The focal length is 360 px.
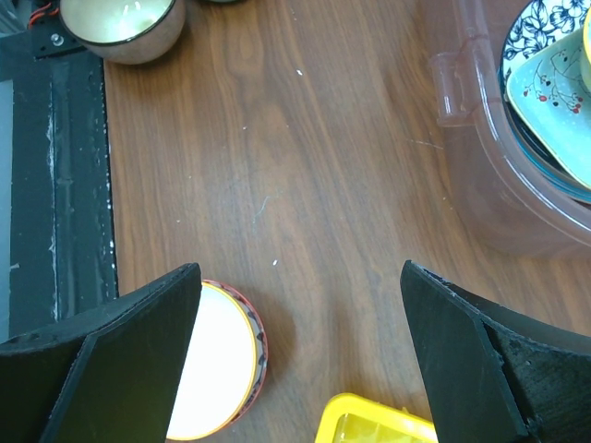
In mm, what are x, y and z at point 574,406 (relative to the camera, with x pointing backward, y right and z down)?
(-57, 43, 29)

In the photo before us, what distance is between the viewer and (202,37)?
0.429 meters

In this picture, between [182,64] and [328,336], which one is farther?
[182,64]

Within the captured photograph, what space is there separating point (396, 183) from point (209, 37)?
281 millimetres

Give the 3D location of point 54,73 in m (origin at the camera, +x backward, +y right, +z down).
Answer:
(-0.433, -0.299, -0.186)

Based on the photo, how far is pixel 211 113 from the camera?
1.318ft

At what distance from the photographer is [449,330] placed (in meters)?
0.100

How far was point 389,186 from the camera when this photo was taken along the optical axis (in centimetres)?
36.0

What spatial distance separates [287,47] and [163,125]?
166 millimetres

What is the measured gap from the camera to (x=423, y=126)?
0.372 metres

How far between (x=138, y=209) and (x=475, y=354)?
0.369 metres

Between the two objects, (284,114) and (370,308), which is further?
(284,114)

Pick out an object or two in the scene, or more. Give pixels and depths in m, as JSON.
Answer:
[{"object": "white bowl", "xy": [217, 365], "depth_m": 0.256}]

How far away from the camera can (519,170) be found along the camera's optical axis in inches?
7.37

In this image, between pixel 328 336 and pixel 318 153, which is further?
pixel 318 153

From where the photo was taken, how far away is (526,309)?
31.9 centimetres

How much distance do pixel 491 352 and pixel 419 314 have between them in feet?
0.154

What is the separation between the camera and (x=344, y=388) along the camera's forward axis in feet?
1.046
